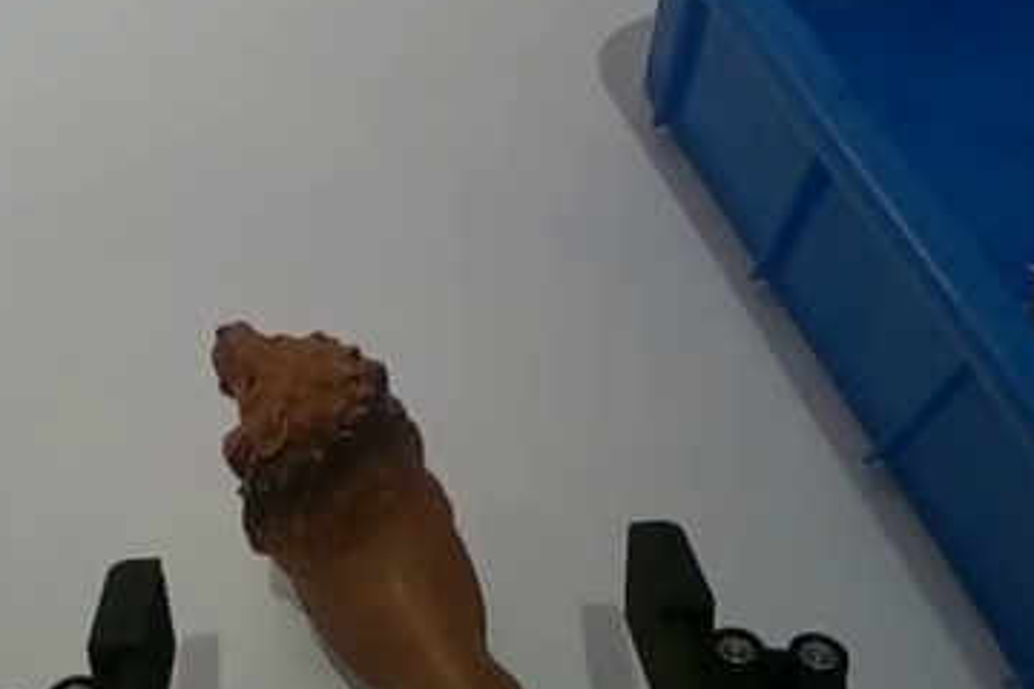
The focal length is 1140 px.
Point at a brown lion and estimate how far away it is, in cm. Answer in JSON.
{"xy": [346, 509], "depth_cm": 17.1}
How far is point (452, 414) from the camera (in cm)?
24.1
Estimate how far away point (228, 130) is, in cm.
27.8
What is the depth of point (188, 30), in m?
0.294
